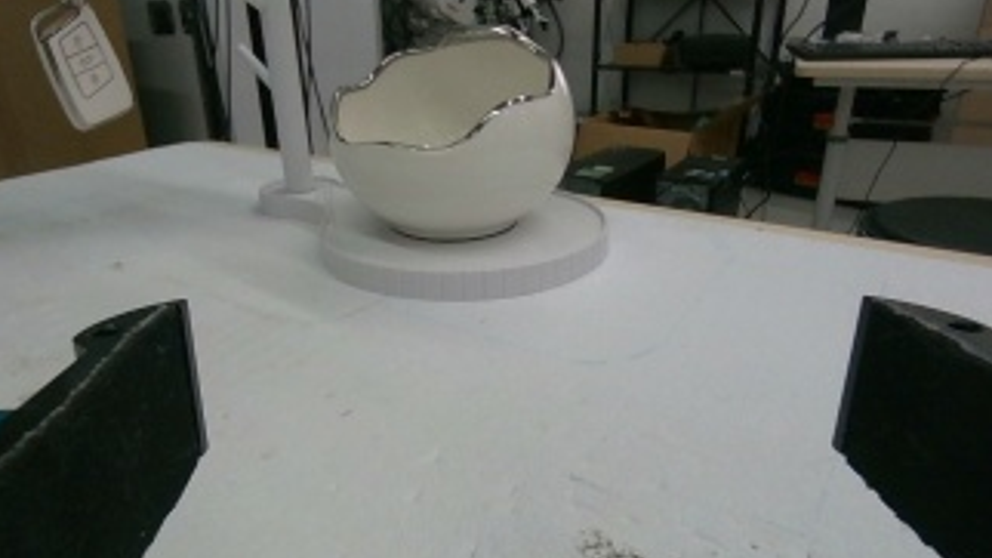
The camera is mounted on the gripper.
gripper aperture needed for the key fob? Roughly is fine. 0.03 metres
